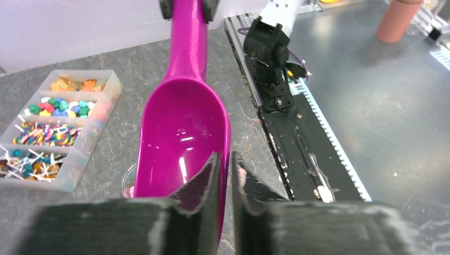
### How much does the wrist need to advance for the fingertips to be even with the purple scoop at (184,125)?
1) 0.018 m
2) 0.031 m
2

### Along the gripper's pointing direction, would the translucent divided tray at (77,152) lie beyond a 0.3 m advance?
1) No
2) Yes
1

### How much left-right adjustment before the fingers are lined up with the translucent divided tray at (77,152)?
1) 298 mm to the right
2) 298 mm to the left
2

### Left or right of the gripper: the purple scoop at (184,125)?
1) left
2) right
1

